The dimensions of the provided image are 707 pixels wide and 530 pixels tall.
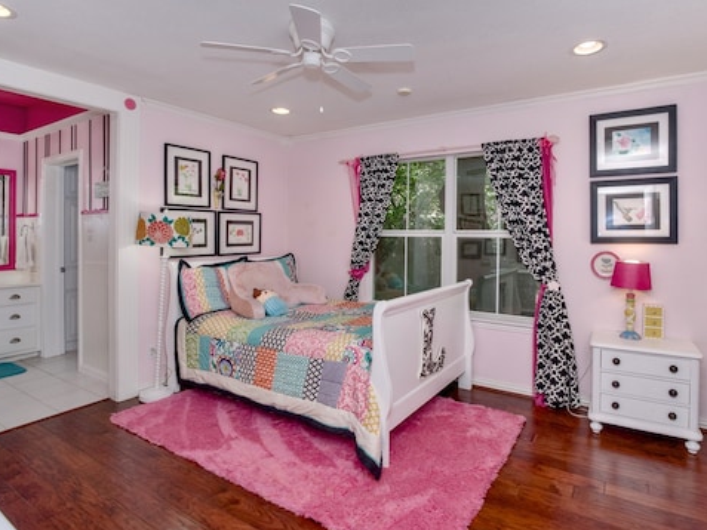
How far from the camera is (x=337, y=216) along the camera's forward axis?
15.0ft

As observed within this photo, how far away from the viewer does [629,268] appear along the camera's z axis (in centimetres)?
283

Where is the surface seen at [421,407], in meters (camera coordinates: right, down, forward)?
(0.52, 1.07, 3.29)

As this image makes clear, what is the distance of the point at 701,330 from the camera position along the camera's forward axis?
285cm

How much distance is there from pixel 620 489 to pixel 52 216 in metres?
5.35

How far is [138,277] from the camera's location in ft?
12.0

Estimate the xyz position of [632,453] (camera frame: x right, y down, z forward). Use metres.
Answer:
(1.69, 1.14, 2.59)

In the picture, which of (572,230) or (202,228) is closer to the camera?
(572,230)

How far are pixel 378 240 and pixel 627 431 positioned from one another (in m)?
2.55

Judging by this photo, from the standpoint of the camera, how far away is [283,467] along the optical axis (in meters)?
2.56

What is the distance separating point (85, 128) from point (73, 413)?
7.96 ft

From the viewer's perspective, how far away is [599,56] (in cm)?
252

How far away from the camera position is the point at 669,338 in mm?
2932

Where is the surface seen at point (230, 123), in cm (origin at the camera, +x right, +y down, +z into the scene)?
(-119, -139, 431)

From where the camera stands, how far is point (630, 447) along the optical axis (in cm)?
266

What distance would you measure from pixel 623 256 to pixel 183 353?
3.47m

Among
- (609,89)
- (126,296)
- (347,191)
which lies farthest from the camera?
(347,191)

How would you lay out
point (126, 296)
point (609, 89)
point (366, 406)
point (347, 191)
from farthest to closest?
point (347, 191), point (126, 296), point (609, 89), point (366, 406)

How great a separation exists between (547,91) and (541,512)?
2.77 meters

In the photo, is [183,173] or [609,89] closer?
[609,89]

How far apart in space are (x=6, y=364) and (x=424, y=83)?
15.5ft

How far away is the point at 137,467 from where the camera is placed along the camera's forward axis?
2.63 m
